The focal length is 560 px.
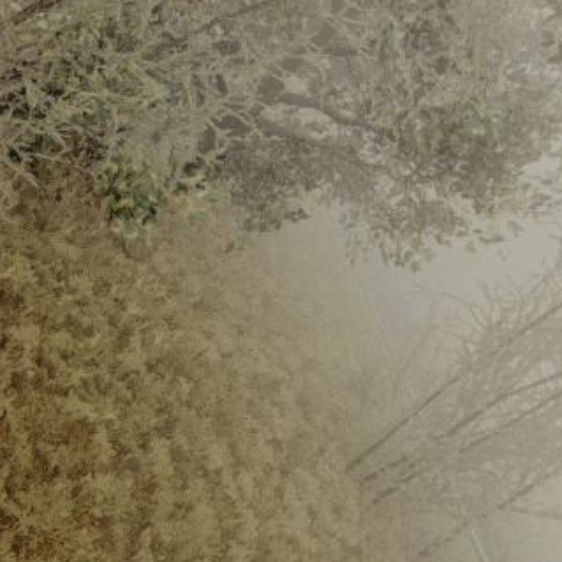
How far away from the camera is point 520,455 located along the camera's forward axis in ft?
40.8

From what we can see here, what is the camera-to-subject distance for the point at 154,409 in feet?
30.9

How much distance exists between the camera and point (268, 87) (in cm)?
1167

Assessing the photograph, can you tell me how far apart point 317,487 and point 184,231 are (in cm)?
661

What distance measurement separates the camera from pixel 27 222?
933 centimetres

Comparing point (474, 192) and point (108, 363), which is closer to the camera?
point (108, 363)

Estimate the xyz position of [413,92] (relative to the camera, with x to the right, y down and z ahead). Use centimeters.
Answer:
(192, -281, 825)

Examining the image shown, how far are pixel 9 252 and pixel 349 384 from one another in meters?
10.7

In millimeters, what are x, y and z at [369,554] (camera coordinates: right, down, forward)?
(1632, 5206, 11793)

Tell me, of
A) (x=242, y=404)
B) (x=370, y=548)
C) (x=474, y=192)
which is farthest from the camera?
(x=370, y=548)

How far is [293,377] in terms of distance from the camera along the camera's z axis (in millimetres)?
14468

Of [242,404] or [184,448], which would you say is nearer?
[184,448]

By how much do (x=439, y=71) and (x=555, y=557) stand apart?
79.7ft

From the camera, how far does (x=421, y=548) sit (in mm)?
13881

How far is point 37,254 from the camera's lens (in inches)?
353

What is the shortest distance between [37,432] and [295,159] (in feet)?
27.1

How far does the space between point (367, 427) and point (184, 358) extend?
7708 millimetres

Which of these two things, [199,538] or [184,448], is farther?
[184,448]

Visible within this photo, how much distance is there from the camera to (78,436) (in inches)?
303

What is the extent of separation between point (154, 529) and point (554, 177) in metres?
7.78

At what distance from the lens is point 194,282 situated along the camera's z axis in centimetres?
1222

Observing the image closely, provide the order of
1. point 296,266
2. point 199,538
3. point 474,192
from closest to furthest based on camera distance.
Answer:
point 199,538
point 474,192
point 296,266

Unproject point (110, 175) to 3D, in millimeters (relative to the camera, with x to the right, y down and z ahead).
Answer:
(-2411, -1499, 7598)
